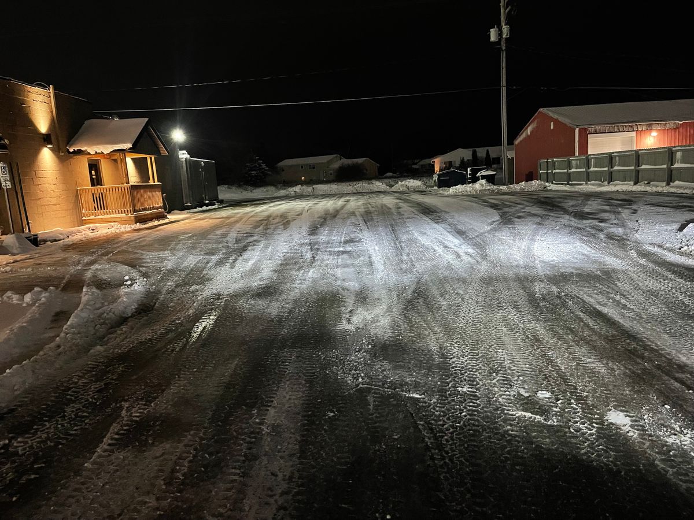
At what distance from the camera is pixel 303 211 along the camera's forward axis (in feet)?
59.2

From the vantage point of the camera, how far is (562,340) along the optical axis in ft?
13.2

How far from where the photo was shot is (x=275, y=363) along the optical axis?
3.85 meters

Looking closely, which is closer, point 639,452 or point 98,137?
point 639,452

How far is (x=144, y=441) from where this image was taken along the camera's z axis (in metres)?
2.75

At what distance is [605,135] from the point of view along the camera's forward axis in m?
28.6

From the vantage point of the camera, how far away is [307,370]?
3.67 m

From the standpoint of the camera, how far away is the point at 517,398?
3.06 metres

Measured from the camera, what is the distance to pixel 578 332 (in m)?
4.21

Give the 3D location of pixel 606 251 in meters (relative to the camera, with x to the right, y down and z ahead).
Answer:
(4.38, -0.15, 7.42)

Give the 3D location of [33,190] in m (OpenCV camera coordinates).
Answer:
(-11.00, -2.42, 15.45)

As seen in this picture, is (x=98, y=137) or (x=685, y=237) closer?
(x=685, y=237)

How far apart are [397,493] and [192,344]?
9.31 feet

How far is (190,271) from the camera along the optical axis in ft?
25.2

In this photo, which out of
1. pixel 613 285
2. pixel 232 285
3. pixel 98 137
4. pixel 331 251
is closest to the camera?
pixel 613 285

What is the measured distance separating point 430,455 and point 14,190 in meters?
17.1

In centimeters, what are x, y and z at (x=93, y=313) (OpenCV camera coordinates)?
(-306, 65, 534)

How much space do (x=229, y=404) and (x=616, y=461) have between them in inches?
96.2

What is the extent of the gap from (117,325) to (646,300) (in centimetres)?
606

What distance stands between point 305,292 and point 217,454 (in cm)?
354

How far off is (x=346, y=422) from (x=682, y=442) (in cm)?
193

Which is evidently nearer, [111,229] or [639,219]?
[639,219]

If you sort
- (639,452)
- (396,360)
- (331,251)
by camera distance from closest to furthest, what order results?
(639,452) < (396,360) < (331,251)
